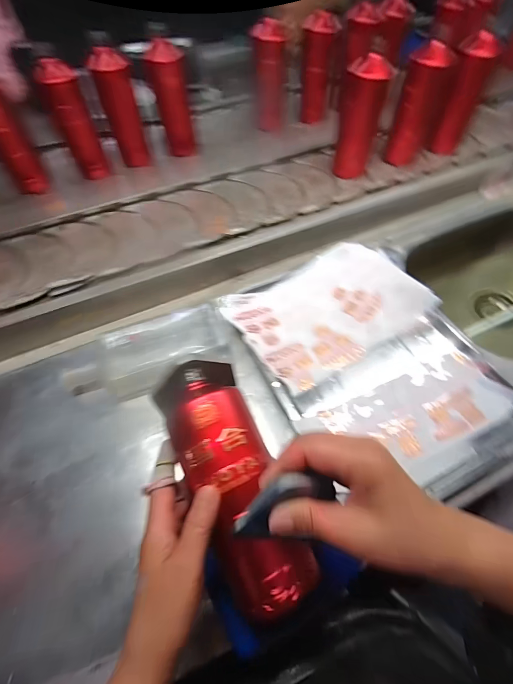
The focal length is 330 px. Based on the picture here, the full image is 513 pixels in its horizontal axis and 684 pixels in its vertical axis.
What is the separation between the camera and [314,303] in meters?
0.538

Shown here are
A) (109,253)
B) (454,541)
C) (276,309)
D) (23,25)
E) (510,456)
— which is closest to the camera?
(454,541)

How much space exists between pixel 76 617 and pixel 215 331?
13.43 inches

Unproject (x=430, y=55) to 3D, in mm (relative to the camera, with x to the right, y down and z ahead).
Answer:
(302, -498, 571)

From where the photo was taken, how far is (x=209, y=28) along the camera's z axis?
4.147 feet

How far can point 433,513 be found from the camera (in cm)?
21.1

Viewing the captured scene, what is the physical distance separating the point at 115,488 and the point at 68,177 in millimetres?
656

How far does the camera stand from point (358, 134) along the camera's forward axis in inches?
24.54

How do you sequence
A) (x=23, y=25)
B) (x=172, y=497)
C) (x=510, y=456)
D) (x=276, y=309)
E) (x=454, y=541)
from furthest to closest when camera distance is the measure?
(x=23, y=25) → (x=276, y=309) → (x=510, y=456) → (x=172, y=497) → (x=454, y=541)

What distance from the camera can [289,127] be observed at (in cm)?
77.4

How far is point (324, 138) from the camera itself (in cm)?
75.5

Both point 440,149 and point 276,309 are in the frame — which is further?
point 440,149

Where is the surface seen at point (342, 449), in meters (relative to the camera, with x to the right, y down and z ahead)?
(0.056, 0.070, 0.214)

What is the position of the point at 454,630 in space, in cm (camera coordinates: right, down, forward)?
(20.5, 29.8, 33.9)

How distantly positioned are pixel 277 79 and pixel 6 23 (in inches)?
30.54

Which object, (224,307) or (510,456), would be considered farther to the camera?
(224,307)

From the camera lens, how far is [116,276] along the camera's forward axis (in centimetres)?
55.0

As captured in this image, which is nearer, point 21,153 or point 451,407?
point 451,407

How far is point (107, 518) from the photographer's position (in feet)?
1.231

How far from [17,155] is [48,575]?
27.78 inches

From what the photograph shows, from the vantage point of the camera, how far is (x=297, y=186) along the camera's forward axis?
68.0 centimetres

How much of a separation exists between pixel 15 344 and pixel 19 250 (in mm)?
182

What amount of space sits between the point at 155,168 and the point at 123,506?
0.682 meters
